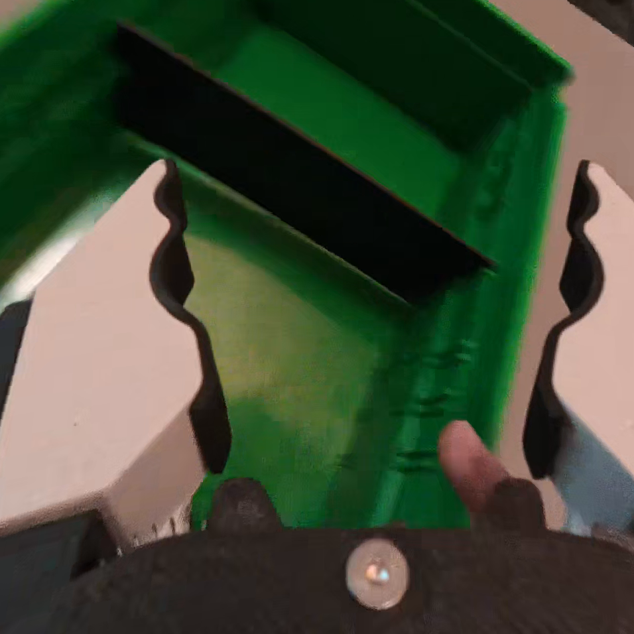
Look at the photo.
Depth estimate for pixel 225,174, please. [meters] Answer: 0.280m.
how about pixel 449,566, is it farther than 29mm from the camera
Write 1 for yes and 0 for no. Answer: 1
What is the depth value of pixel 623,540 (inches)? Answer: 2.6in.
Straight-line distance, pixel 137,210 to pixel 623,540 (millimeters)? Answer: 95mm.
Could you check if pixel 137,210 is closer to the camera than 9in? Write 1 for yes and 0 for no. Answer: 1
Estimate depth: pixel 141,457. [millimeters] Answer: 71mm.
